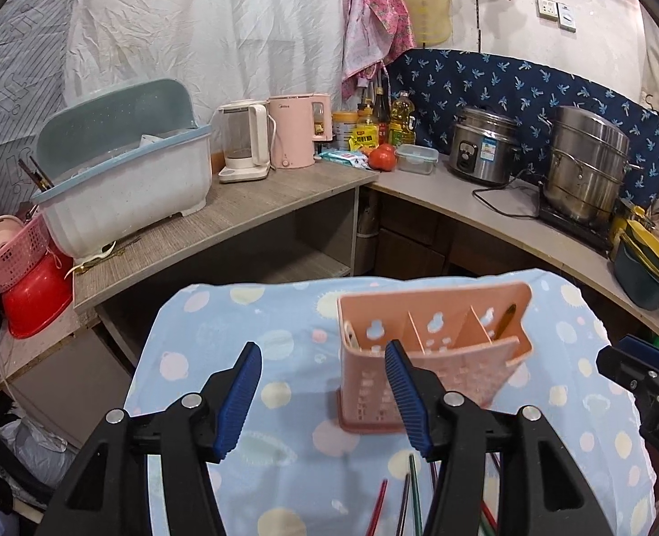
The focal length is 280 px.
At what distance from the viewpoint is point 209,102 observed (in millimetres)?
675

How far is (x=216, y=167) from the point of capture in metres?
0.780

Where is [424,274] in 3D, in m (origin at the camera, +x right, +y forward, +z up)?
(0.337, 0.951, -0.023)

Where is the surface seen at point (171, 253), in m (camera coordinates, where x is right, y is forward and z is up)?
(-0.277, 0.433, 0.026)

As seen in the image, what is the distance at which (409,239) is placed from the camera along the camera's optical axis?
93.5 centimetres

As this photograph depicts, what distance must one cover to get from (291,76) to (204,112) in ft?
1.251

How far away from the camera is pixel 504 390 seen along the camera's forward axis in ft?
0.914

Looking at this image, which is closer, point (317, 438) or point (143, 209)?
point (317, 438)

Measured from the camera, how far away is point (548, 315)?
14.09 inches

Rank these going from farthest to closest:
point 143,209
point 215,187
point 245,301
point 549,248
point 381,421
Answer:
point 215,187, point 549,248, point 143,209, point 245,301, point 381,421

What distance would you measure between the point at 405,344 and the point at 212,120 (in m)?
0.824

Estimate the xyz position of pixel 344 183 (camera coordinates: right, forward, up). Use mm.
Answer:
(40, 708, 221)

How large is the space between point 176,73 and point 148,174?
1.307 feet

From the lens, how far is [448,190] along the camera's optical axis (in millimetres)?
775

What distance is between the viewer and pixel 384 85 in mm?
1107

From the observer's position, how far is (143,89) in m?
0.428

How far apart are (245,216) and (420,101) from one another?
1089 mm

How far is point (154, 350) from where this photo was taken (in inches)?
12.94

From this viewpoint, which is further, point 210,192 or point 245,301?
point 210,192

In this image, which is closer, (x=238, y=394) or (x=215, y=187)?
(x=238, y=394)

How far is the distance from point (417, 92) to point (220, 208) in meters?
1.100

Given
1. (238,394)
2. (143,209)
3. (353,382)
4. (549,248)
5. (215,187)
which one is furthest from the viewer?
(215,187)

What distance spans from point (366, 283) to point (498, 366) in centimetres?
26.2
